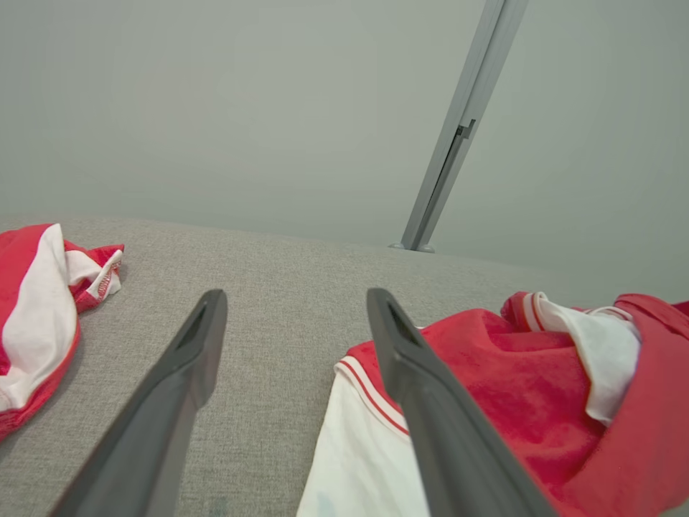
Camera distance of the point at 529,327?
0.254 meters
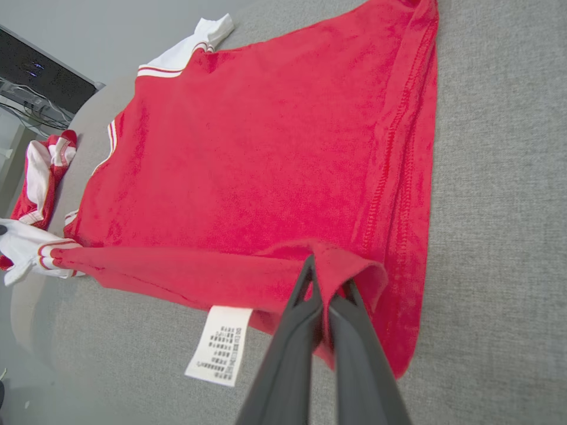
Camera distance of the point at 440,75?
0.177 meters
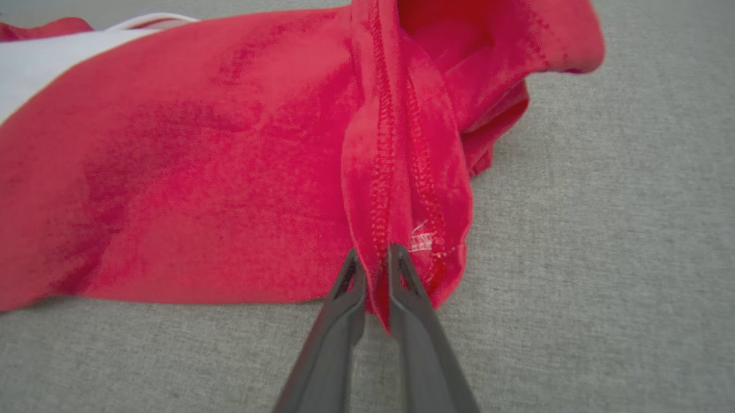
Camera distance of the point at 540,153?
0.139 meters
